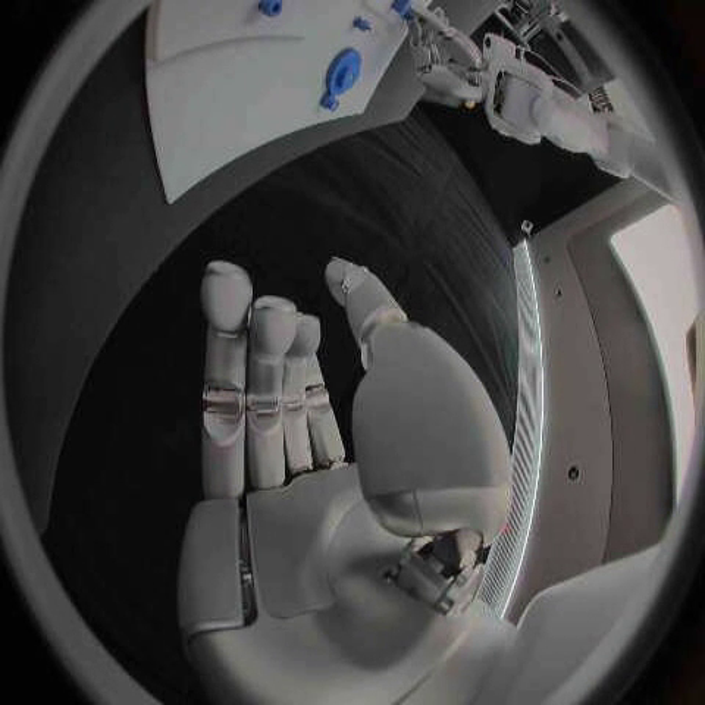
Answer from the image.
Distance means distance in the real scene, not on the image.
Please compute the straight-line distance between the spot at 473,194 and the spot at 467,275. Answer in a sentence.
The distance separating the spot at 473,194 and the spot at 467,275 is roughly 1321 millimeters.

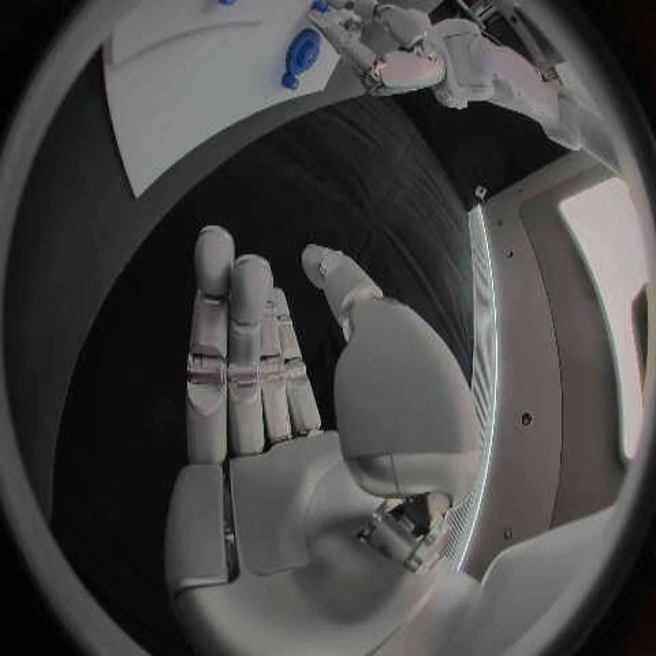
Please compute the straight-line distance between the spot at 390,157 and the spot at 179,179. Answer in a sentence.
The distance separating the spot at 390,157 and the spot at 179,179 is roughly 1609 millimeters.

